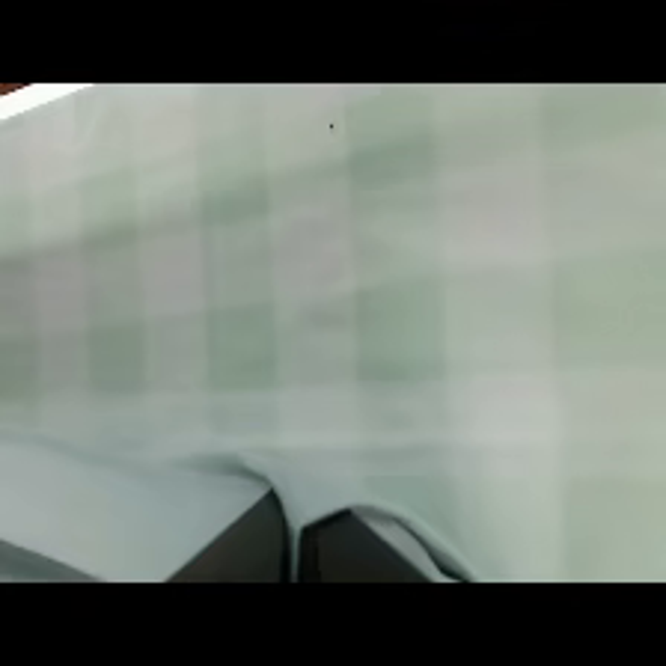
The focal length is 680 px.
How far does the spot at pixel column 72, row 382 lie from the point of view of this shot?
Estimated at 38.0 centimeters.

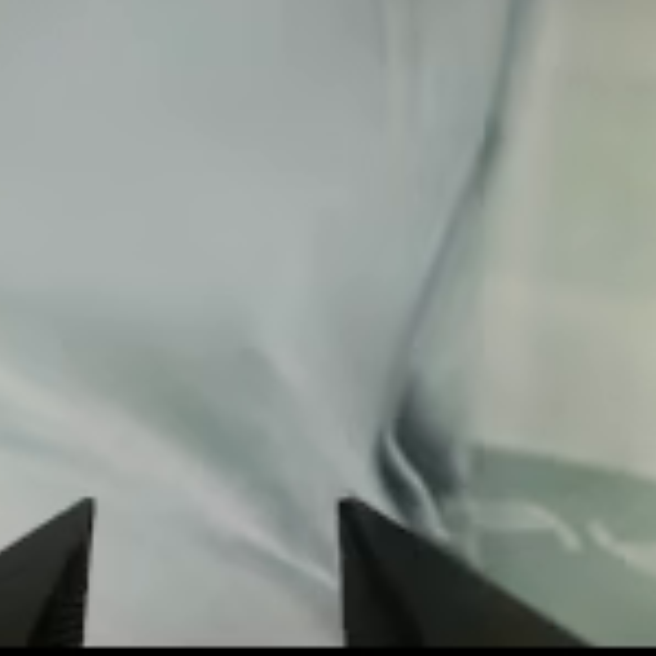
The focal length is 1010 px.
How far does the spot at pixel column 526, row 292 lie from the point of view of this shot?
Estimated at 19.9 centimeters.

